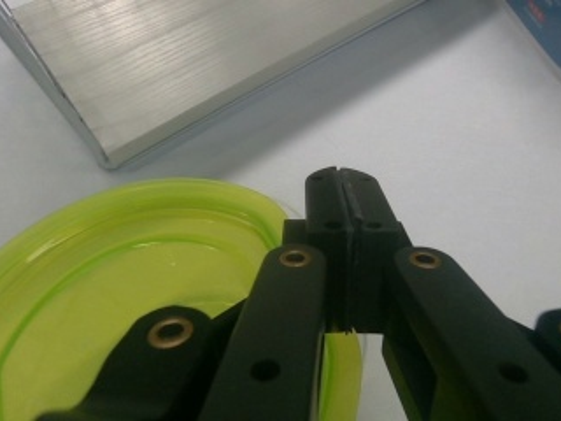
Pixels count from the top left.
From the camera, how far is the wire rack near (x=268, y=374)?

I can't spot any wire rack.

